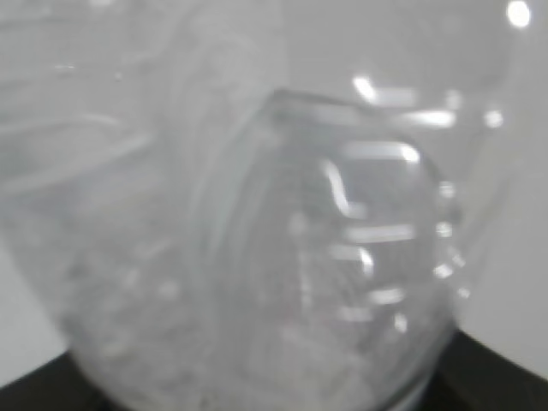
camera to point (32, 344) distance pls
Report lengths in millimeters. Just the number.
353
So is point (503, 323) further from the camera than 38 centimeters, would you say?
No.
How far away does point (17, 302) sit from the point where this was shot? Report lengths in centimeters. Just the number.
34.0
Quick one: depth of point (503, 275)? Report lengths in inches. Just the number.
11.2
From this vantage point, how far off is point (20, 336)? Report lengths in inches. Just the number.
13.4
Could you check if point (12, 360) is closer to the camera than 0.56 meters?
Yes.
